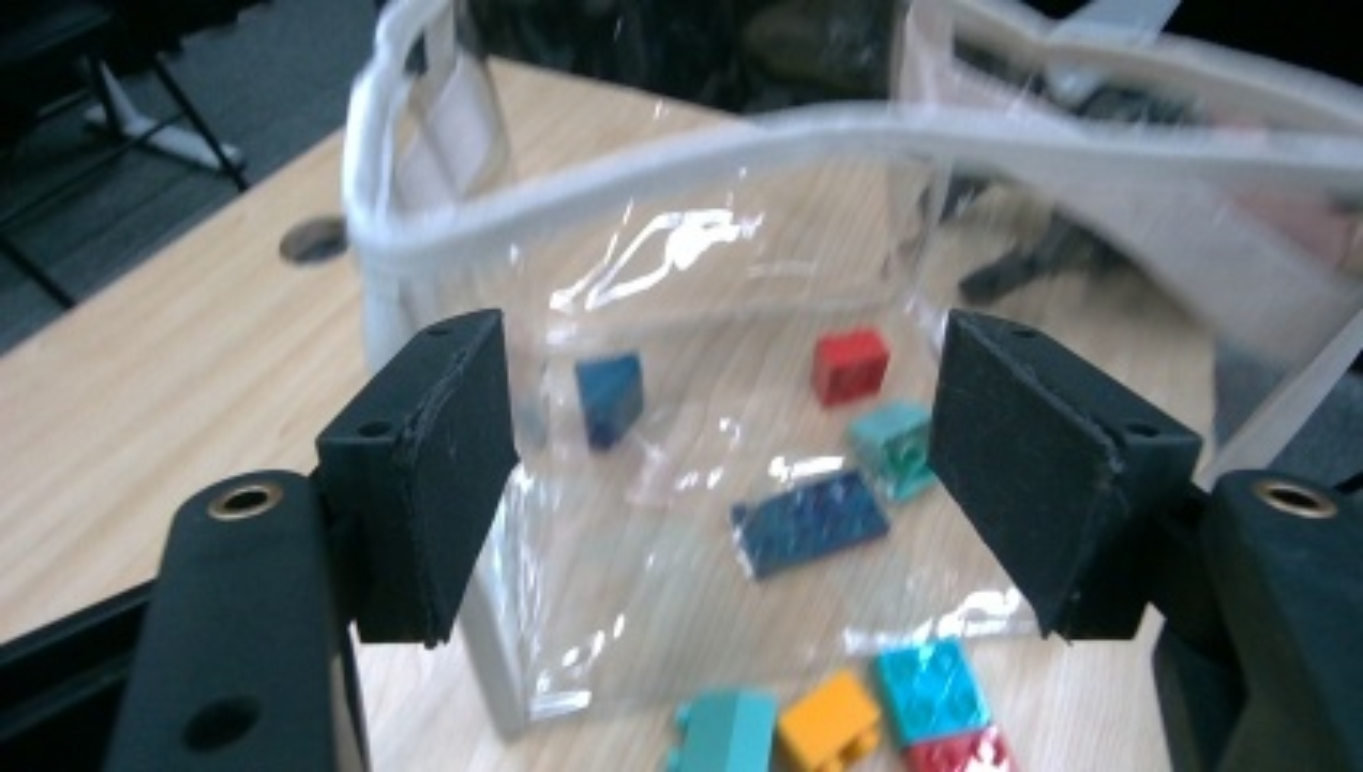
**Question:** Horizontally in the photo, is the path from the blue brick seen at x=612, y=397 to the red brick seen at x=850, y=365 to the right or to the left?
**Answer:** right

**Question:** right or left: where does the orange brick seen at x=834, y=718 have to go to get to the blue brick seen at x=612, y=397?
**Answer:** left

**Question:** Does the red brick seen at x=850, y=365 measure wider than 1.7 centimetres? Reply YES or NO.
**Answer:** YES

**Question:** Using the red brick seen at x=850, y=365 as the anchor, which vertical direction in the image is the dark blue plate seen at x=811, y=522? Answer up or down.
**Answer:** down

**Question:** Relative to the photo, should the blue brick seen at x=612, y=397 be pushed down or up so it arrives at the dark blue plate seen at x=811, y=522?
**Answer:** down

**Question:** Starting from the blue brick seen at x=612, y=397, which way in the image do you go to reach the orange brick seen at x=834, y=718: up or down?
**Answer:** down

